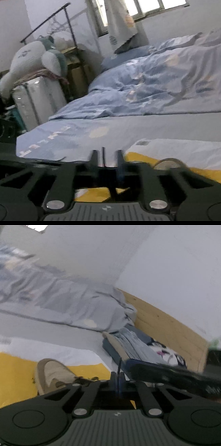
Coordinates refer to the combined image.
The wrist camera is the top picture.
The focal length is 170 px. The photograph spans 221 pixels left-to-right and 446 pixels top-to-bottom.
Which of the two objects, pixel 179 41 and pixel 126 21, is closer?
pixel 179 41

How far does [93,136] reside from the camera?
650 mm

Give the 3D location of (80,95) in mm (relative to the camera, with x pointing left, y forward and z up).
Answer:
(288, 1687, 143)

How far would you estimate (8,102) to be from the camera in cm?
161.5

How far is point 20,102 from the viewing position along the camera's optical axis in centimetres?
142.4

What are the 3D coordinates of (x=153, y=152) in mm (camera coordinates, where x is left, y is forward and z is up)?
(-100, 394, -97)

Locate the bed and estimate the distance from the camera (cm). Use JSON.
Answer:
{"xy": [211, 125], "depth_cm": 45.6}

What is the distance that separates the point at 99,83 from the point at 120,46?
1.323ft

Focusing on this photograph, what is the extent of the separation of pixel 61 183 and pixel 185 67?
864 mm

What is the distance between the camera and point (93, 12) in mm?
1621

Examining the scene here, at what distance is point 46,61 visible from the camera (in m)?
1.380

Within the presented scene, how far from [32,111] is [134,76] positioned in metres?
0.878

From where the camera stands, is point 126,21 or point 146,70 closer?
point 146,70

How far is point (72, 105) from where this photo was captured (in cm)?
118.4

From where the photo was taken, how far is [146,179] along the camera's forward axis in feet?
0.248

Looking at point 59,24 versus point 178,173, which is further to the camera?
point 59,24

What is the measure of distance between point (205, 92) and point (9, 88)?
62.09 inches

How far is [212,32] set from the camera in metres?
0.932
